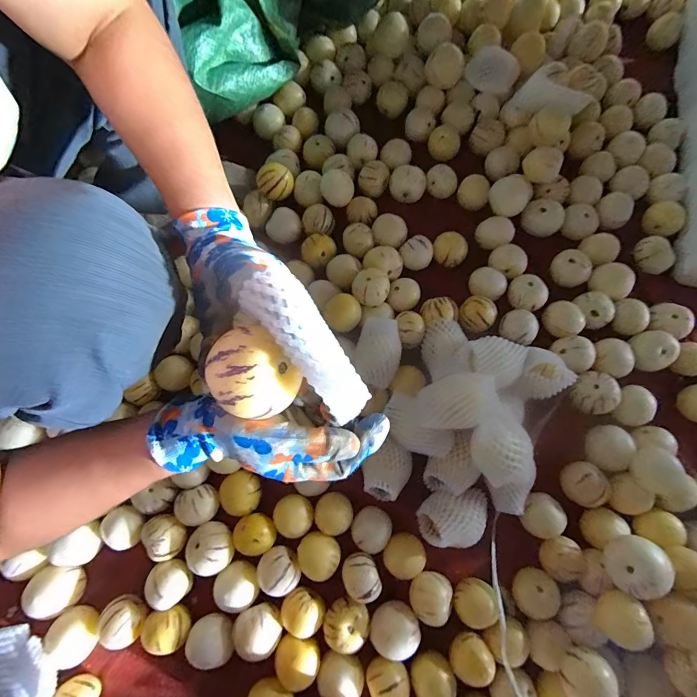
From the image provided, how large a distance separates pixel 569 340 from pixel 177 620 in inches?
25.16

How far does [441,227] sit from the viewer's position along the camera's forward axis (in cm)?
60.0

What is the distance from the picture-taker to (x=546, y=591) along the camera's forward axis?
0.449 meters

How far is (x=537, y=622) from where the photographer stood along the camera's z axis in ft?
1.509

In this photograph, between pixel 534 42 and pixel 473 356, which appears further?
pixel 534 42

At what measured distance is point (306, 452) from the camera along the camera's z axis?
243 millimetres

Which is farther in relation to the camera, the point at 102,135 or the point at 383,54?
the point at 383,54

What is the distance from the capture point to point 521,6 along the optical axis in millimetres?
635

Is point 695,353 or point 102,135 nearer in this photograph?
point 102,135

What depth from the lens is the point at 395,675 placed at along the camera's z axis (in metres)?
0.427

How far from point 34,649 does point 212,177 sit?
0.562 metres

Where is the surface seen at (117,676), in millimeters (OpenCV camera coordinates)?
(-294, 419, 466)

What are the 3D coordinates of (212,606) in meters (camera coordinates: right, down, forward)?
(-0.175, 0.333, 0.470)

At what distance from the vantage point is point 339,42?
679 mm

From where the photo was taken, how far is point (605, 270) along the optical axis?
56.3cm

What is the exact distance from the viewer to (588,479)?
1.586ft

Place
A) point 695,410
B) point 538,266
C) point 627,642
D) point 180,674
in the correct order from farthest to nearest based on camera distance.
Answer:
point 538,266
point 695,410
point 180,674
point 627,642

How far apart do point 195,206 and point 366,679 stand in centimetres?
54.4

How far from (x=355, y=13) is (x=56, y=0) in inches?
24.73

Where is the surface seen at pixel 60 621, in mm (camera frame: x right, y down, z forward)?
(-354, 336, 449)

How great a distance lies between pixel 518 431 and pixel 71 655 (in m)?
0.597

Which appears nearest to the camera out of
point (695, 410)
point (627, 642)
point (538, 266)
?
point (627, 642)

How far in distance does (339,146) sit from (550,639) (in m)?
0.772
